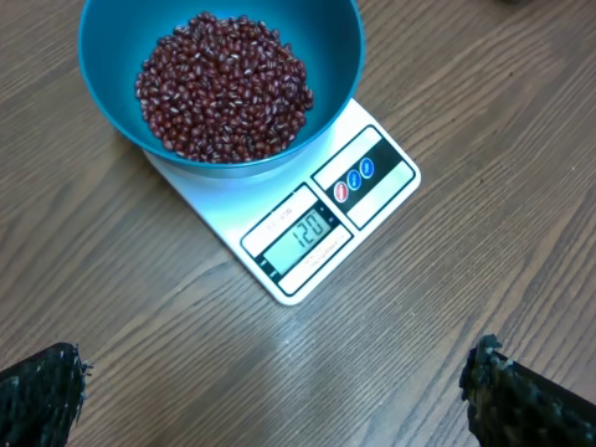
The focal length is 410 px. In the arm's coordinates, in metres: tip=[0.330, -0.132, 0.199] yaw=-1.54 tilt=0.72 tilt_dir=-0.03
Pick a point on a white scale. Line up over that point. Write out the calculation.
White scale: pixel (318, 220)
Spot straight below the gripper: (262, 345)
Error right in the image: about 0.039 m
Error up in the image: about 0.090 m
Image right, in the arm's axes = (cos(yaw), sin(yaw)) = (cos(-1.54), sin(-1.54)) = (0.031, -1.000)
Image up, in the arm's axes = (-sin(yaw), cos(yaw)) = (1.000, 0.031)
Move = error right * image right + error up * image up = 0.039 * (0.031, -1.000) + 0.090 * (1.000, 0.031) = (0.091, -0.036) m
Goal = tip + move = (0.330, -0.132) + (0.091, -0.036) = (0.421, -0.168) m
Length of the move = sqrt(0.091^2 + (-0.036)^2) = 0.098 m
Lined up to begin with (within 0.02 m)? 0.098 >= 0.02, so no
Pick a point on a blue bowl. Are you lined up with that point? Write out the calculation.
Blue bowl: pixel (219, 77)
Spot straight below the gripper: (262, 345)
Error right in the image: about -0.035 m
Error up in the image: about 0.179 m
Image right, in the arm's axes = (cos(yaw), sin(yaw)) = (cos(-1.54), sin(-1.54)) = (0.031, -1.000)
Image up, in the arm's axes = (-sin(yaw), cos(yaw)) = (1.000, 0.031)
Move = error right * image right + error up * image up = -0.035 * (0.031, -1.000) + 0.179 * (1.000, 0.031) = (0.178, 0.041) m
Goal = tip + move = (0.330, -0.132) + (0.178, 0.041) = (0.508, -0.091) m
Length of the move = sqrt(0.178^2 + 0.041^2) = 0.183 m
Lined up (within 0.02 m)? 0.183 >= 0.02, so no
